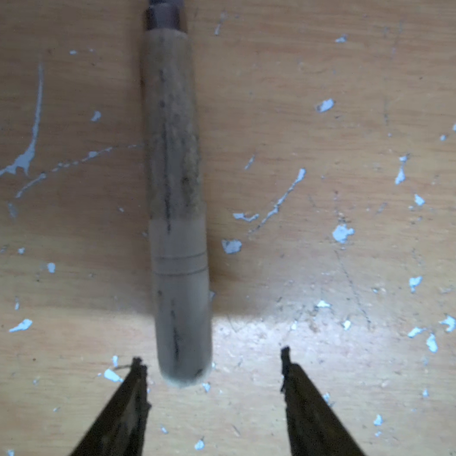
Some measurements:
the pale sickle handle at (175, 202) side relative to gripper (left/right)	Left.
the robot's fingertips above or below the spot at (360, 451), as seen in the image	Above.
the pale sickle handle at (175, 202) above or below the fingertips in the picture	Above.
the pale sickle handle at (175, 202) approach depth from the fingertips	40 millimeters.
